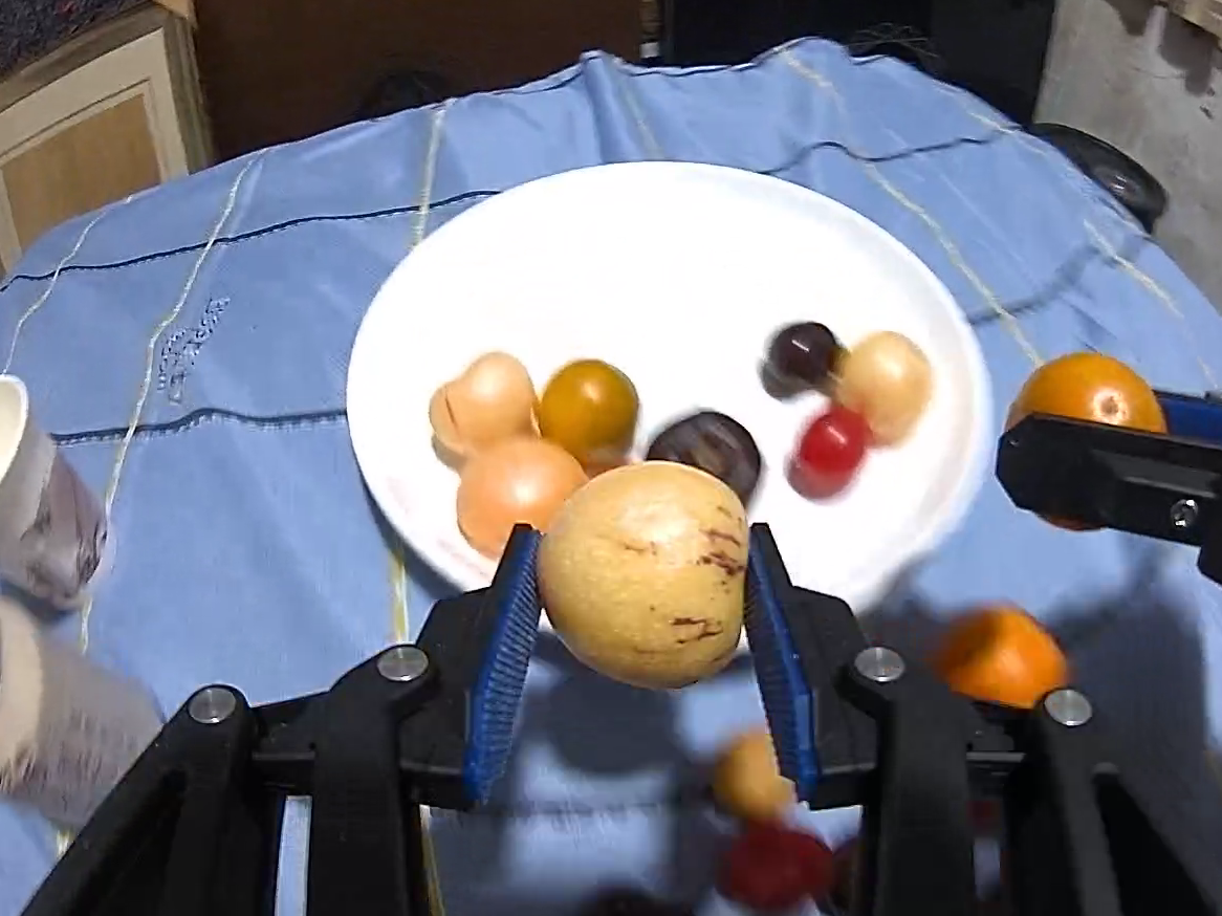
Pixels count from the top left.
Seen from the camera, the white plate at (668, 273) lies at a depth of 31.9 centimetres.
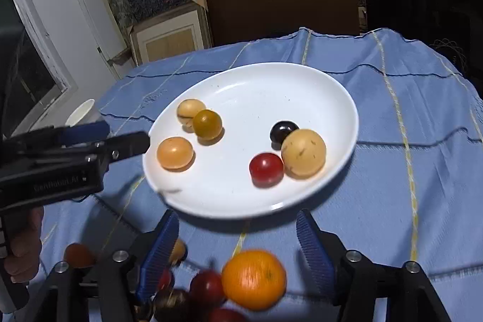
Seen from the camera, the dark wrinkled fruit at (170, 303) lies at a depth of 13.8 centimetres.
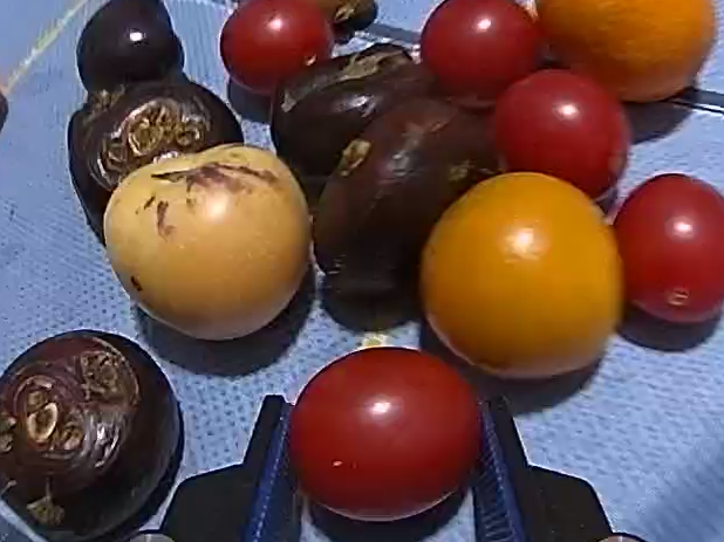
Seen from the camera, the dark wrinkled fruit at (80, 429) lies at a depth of 12.1 centimetres.
